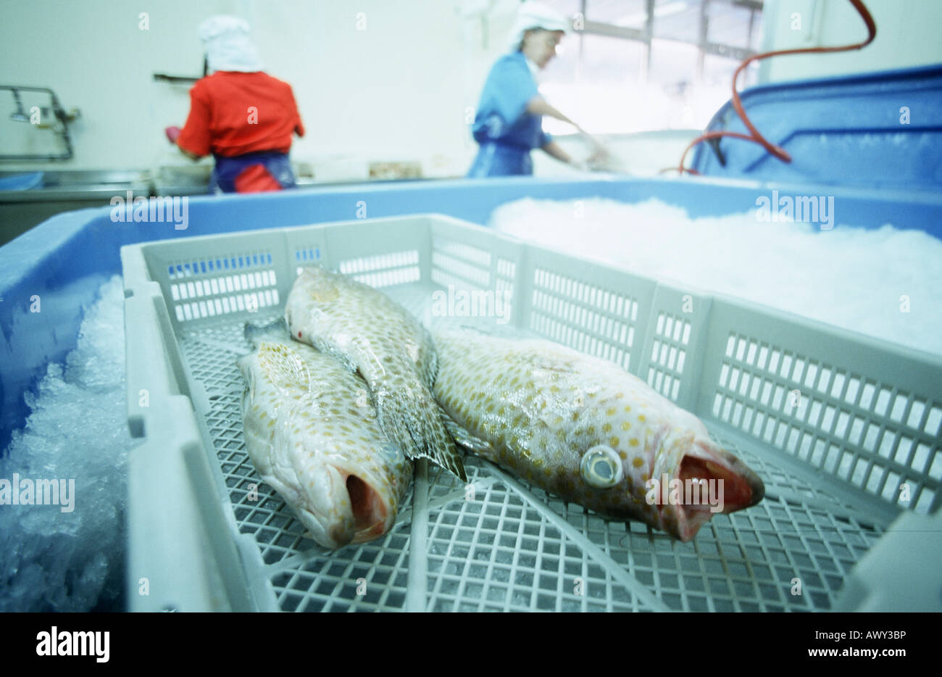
- Please report the distance between the lens and the worker in red shirt @ (239, 114). In centimetres, please. Answer in a sentence.
- In camera coordinates, the worker in red shirt @ (239, 114) has a depth of 212.2 centimeters.
- How far away from the viewer does the blue apron @ (507, 121) sit (centimetres)? Answer in a sentence.
- The camera is separated from the blue apron @ (507, 121) by 239.0 centimeters.
- Checking: how far is the white cap @ (229, 44) from my camera right now (centimetres)? Answer in a sentence.
- The camera is separated from the white cap @ (229, 44) by 212.4 centimeters.
- Let me know the depth of the spot at (114, 433). In centimetres, please. Answer in a sentence.
- Looking through the camera, the spot at (114, 433) is about 96.4 centimeters away.
- Where along the depth axis is the spot at (333, 506), counting from the camera (centimetres)? Answer in a sentence.
- From the viewpoint of this photo, the spot at (333, 506) is 80.5 centimeters away.
- How far is the blue apron @ (507, 121) from the spot at (644, 301) (centimetres)? Answer in a sentence.
- In the real scene, the blue apron @ (507, 121) and the spot at (644, 301) are separated by 155.3 centimeters, point to point.
